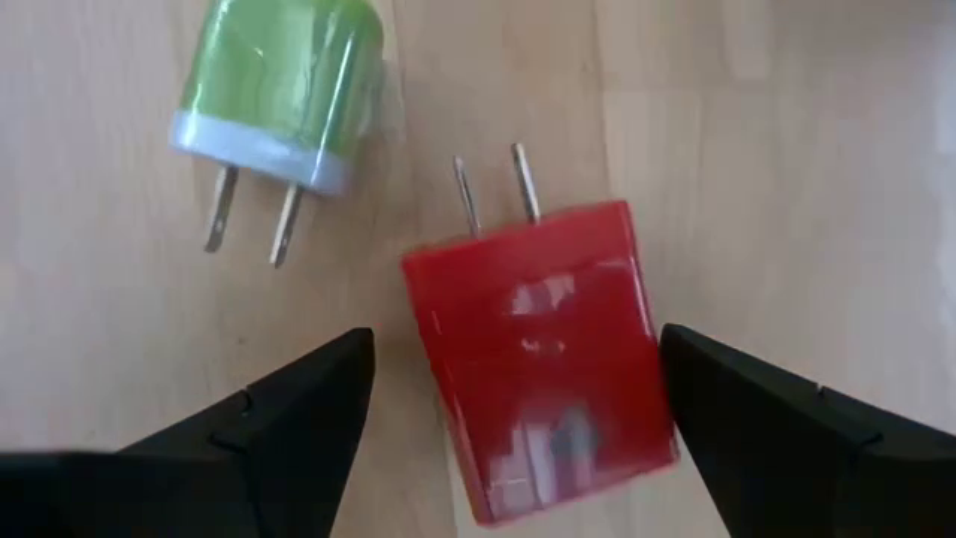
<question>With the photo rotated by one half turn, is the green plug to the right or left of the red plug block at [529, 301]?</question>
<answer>right</answer>
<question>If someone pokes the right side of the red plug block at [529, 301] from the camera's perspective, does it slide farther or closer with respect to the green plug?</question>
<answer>closer</answer>
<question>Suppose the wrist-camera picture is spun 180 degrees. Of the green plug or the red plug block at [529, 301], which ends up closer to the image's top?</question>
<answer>the red plug block</answer>
